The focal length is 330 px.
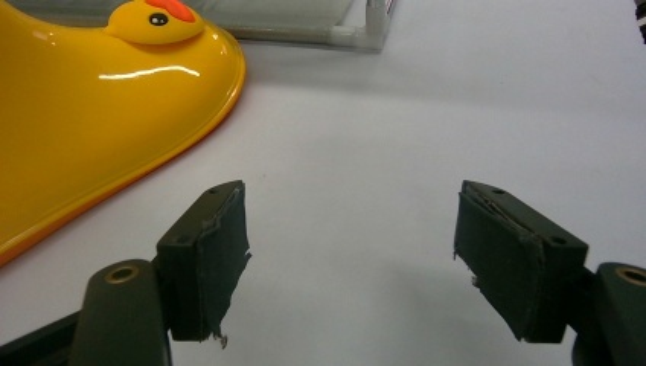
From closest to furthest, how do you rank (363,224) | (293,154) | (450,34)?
(363,224) < (293,154) < (450,34)

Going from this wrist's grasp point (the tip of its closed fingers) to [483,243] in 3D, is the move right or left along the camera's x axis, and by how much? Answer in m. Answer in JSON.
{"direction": "right", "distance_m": 0.032}

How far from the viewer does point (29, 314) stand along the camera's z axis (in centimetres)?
13.7

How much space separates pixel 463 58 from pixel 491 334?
0.154 metres

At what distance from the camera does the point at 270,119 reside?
18.6cm

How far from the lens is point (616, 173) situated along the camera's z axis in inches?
5.74

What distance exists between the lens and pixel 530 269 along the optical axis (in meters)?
0.068

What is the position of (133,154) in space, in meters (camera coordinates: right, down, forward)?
(-0.091, -0.013, 0.158)

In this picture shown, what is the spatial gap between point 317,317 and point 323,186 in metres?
0.059

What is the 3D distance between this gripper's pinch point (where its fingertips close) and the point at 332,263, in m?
0.036

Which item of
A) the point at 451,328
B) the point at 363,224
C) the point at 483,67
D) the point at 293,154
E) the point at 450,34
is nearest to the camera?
the point at 451,328

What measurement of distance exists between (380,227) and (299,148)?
0.060 m

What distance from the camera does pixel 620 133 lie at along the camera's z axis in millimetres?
157

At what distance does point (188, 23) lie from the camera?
0.549 feet

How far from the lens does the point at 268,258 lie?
140 mm

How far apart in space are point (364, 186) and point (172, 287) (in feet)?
0.339

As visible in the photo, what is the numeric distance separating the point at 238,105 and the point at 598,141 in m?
0.186

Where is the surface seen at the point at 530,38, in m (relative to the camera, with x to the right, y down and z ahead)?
(0.128, -0.088, 0.202)

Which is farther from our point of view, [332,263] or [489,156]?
[489,156]

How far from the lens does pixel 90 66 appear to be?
147mm

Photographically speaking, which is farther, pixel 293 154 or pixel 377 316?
pixel 293 154

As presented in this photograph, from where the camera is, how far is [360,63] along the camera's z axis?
0.205 m

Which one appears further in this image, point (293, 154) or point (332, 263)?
point (293, 154)

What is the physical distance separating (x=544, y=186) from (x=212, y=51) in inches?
6.88

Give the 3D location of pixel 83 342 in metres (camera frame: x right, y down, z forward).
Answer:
(-0.036, 0.024, 0.049)

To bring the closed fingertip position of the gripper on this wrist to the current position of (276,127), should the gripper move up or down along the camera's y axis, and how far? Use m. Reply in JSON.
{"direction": "up", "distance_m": 0.037}

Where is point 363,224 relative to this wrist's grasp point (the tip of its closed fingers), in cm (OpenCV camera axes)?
(0.9, 1.2, 3.2)
